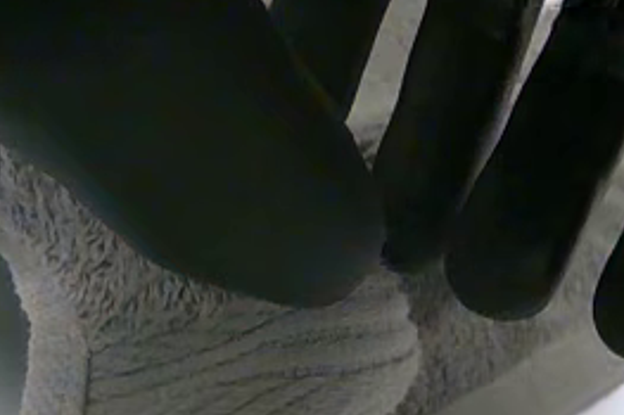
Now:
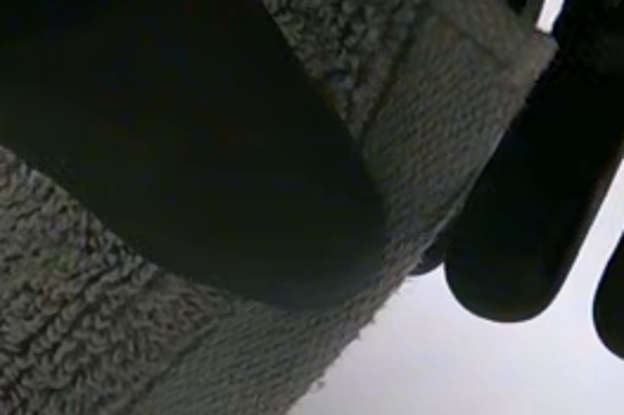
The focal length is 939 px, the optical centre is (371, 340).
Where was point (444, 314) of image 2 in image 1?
hidden
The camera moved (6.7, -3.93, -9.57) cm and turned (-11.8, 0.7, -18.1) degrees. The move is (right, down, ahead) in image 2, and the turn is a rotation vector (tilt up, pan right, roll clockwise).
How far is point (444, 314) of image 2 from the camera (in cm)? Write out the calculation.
Same point in image 1: hidden, so can't triangulate
Estimated depth ≈ 45.7 cm
